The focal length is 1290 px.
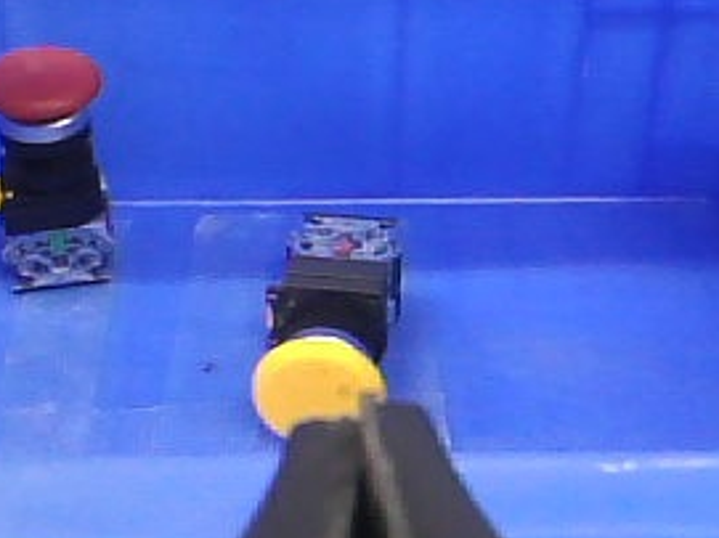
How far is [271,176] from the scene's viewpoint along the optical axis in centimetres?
45.2

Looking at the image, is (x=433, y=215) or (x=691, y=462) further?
(x=433, y=215)

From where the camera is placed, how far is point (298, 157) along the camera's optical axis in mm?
448

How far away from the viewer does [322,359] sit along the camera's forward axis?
360 mm

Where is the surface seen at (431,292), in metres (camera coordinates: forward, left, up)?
(0.420, -0.023, -0.008)

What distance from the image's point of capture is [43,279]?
41.7 cm

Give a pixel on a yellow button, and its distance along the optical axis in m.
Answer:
(325,382), 0.362 m

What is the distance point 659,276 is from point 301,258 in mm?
125

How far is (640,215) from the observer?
17.90 inches

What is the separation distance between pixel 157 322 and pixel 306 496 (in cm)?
31.7

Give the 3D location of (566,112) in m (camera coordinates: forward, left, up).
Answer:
(0.442, -0.071, 0.054)

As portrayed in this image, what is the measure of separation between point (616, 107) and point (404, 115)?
0.238ft

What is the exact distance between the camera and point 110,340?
0.402 metres

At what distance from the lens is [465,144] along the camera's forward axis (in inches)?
17.62

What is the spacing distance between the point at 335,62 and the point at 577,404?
13.7cm

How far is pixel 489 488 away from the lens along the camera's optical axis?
0.519 feet

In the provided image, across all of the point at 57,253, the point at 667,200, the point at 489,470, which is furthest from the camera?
the point at 667,200

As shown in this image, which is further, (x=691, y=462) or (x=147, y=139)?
(x=147, y=139)
